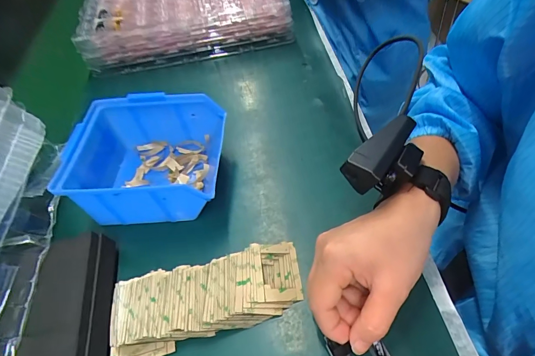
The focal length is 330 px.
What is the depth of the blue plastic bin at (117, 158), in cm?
33.2
